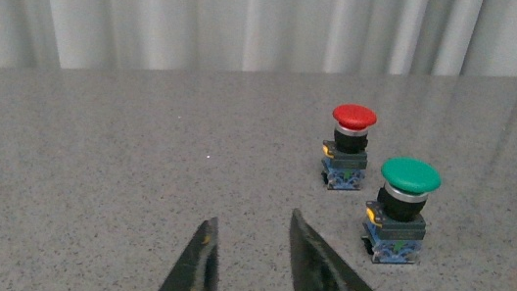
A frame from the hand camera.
**Project the fingertip-to-red-capped button at (353, 117) vector onto the approach axis: how long is it (millimeters)? No need to be exact.**
229 millimetres

**I'm aiming for the red-capped button at (353, 117): left or right from here?**
right

**How far forward is the green button at (412, 175), measured from the fingertips along where the gripper points (millimeters)? No need to be exact.**
138 millimetres

**For alignment with the green button at (412, 175), is a rightward move of the end effector required? True or false?**
true

